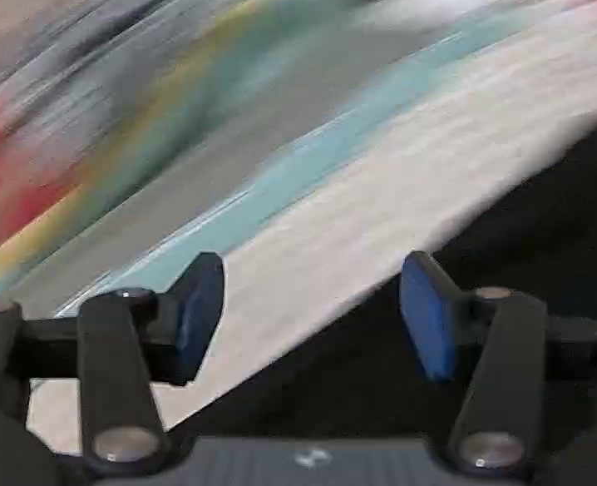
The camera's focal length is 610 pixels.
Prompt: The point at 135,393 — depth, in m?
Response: 0.070m

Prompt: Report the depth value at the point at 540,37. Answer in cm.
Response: 48.1cm

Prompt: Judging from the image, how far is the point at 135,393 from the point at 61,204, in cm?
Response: 65.1cm

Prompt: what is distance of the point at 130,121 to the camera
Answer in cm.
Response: 72.1cm

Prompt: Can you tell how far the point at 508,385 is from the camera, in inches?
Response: 2.7in

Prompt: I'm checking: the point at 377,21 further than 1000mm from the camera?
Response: no

